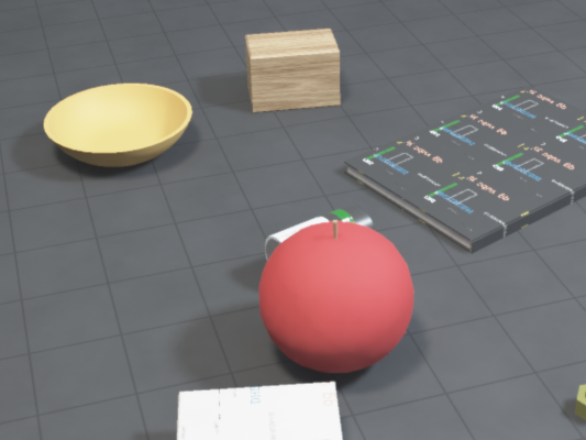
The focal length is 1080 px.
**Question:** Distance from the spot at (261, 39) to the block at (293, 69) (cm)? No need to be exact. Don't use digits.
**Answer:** Four centimetres.

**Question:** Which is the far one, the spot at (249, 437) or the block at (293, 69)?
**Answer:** The block at (293, 69).

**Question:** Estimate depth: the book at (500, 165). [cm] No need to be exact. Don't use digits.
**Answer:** Seventy-five centimetres.

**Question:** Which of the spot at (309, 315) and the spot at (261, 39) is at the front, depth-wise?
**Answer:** The spot at (309, 315).

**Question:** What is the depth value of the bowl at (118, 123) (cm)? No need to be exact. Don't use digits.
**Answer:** Eighty-three centimetres.

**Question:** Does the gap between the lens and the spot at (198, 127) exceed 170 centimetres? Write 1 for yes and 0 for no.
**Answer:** 0

